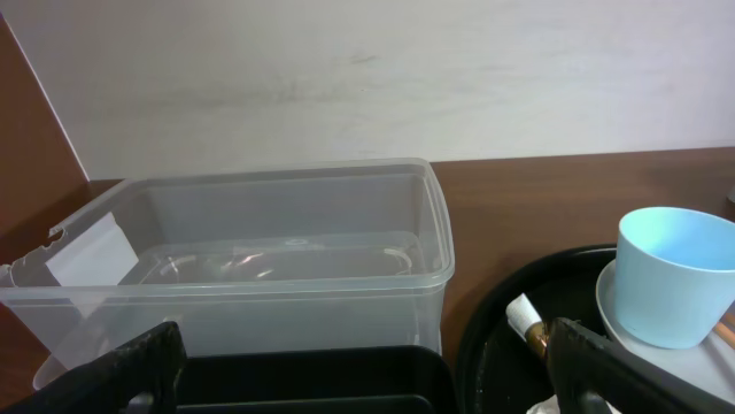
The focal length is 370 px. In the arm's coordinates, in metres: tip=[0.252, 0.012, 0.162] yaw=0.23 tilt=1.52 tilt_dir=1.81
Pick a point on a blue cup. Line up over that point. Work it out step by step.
Blue cup: pixel (662, 271)
Where the gripper would land: below the image
Error right in the image ≈ 0.187 m
Error up in the image ≈ 0.125 m
Image right, in the arm's axes = (cos(yaw), sin(yaw)) = (cos(0.23), sin(0.23)) = (0.974, 0.228)
Image up, in the arm's axes = (-sin(yaw), cos(yaw)) = (-0.228, 0.974)
Move = error right × image right + error up × image up = 0.187 × (0.974, 0.228) + 0.125 × (-0.228, 0.974) = (0.154, 0.164) m
Target = tip + move = (0.252, 0.012) + (0.154, 0.164) = (0.406, 0.176) m
Length of the move = √(0.154² + 0.164²) = 0.225 m
Lined up already (within 0.02 m)? 0.225 ≥ 0.02, so no
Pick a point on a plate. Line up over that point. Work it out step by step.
Plate: pixel (703, 363)
Where the gripper would land: below the image
Error right in the image ≈ 0.228 m
Error up in the image ≈ 0.110 m
Image right, in the arm's axes = (cos(yaw), sin(yaw)) = (cos(0.23), sin(0.23)) = (0.974, 0.228)
Image up, in the arm's axes = (-sin(yaw), cos(yaw)) = (-0.228, 0.974)
Move = error right × image right + error up × image up = 0.228 × (0.974, 0.228) + 0.110 × (-0.228, 0.974) = (0.197, 0.159) m
Target = tip + move = (0.252, 0.012) + (0.197, 0.159) = (0.449, 0.171) m
Length of the move = √(0.197² + 0.159²) = 0.253 m
Lined up already (within 0.02 m)? 0.253 ≥ 0.02, so no
